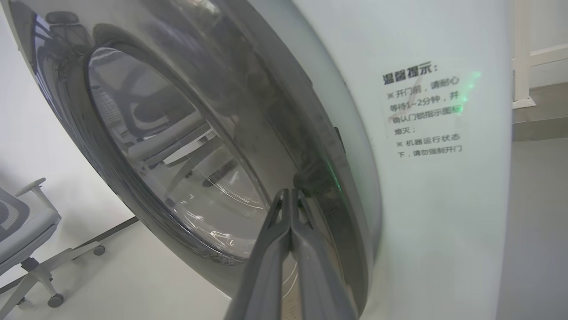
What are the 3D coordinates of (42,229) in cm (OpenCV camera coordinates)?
(-133.6, 38.0, 113.4)

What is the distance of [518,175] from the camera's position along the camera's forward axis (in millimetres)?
579

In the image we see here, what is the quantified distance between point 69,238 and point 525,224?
2412 mm

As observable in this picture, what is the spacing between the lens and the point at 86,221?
5.011ft

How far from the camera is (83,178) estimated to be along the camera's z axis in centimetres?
141.4

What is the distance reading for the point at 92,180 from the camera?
1.43m

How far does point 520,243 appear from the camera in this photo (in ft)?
1.46

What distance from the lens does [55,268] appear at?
4.462 feet

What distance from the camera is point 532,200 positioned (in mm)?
516

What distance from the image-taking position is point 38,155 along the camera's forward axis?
128.8 centimetres

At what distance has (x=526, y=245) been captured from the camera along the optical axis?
440 mm

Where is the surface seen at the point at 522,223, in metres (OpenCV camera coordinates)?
(0.542, 0.145, 0.476)

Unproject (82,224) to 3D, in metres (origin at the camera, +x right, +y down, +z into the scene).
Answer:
(-1.463, 0.466, 1.525)
